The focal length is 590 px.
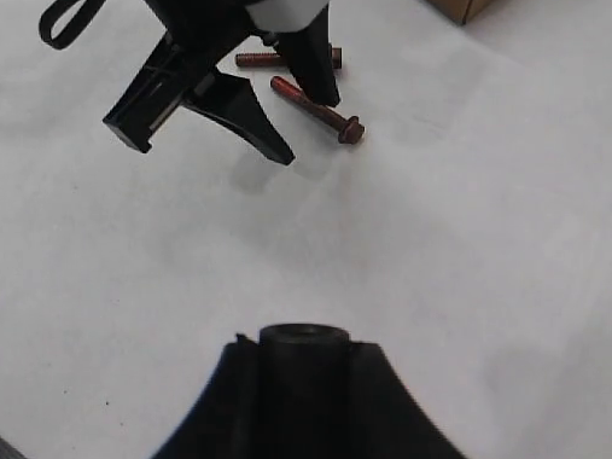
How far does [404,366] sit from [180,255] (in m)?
0.15

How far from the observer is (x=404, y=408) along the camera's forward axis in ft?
0.30

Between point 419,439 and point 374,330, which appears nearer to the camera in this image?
point 419,439

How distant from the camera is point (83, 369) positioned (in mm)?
347

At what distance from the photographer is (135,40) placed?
42.4 cm

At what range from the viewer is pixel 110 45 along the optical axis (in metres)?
0.42

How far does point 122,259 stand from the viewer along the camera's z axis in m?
0.37

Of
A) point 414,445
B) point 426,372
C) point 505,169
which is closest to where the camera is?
point 414,445

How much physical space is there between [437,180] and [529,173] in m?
0.06

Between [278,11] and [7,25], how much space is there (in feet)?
0.95

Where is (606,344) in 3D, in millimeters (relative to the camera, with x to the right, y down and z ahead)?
(174, 66, 348)

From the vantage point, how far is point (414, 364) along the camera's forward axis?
34.6 cm

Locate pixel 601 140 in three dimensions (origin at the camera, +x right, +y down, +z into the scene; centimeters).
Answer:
(19.5, -5.9, 39.2)

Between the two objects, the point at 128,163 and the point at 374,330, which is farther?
the point at 128,163

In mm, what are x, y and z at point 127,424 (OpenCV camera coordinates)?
(-101, 109, 337)

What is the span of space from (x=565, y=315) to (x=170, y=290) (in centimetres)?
23.6

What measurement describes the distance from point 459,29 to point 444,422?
268 mm

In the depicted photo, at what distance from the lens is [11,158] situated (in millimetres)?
393

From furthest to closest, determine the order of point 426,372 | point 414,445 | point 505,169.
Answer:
point 505,169 → point 426,372 → point 414,445

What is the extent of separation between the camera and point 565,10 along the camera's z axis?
0.43 metres

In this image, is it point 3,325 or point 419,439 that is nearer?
point 419,439

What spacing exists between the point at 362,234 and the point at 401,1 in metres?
0.18

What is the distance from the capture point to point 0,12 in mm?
433
